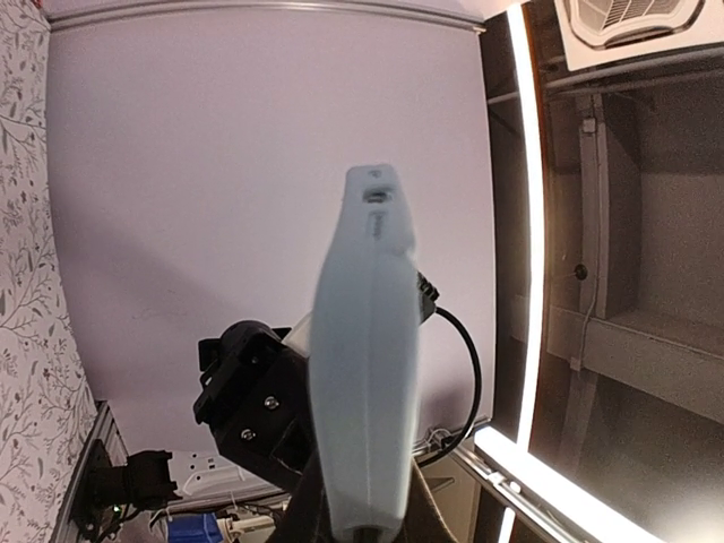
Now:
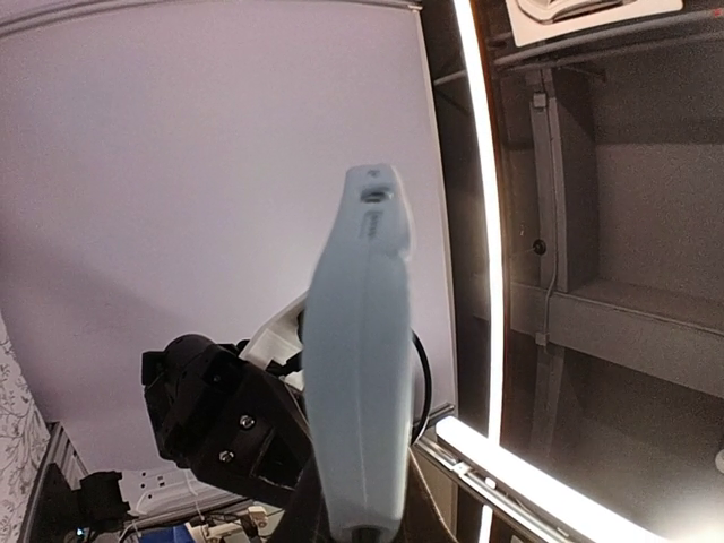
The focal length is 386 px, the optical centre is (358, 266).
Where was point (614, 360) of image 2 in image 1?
[647, 390]
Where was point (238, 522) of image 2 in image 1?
[270, 515]
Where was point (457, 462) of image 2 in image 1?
[492, 471]
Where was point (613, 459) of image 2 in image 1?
[636, 491]
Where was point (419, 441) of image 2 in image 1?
[456, 450]
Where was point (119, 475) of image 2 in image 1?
[169, 455]
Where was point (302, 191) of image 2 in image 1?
hidden
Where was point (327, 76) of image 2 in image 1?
[395, 90]
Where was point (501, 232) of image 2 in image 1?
[545, 254]
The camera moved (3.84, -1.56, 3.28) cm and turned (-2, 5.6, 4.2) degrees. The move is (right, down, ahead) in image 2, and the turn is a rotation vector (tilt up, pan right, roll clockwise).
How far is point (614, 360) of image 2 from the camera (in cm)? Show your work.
In image 1: (647, 390)
Lens distortion: too large to triangulate
Depth ≈ 190.3 cm
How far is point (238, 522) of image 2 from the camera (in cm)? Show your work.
In image 1: (270, 515)
Lens distortion: too large to triangulate
Depth ≈ 72.9 cm
